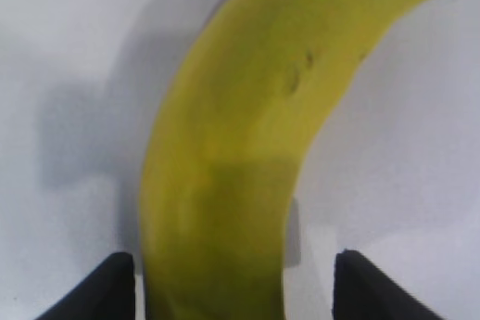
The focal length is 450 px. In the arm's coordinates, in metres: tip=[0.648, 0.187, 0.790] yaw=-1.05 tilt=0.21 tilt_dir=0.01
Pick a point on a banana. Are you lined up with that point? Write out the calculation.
Banana: pixel (259, 81)
Going straight down, the gripper lands at: (235, 283)
Gap right in the picture ≈ 0.002 m
Gap up in the picture ≈ 0.052 m
Picture right, in the arm's axes = (cos(yaw), sin(yaw)) = (cos(-1.05), sin(-1.05)) = (0.498, -0.867)
Picture up, in the arm's axes = (-sin(yaw), cos(yaw)) = (0.867, 0.498)
Move = gap right × picture right + gap up × picture up = 0.002 × (0.498, -0.867) + 0.052 × (0.867, 0.498) = (0.046, 0.024) m
Goal = tip + move = (0.648, 0.187) + (0.046, 0.024) = (0.694, 0.211) m
Length of the move = √(0.046² + 0.024²) = 0.052 m
Lined up (within 0.02 m)? 0.052 ≥ 0.02, so no
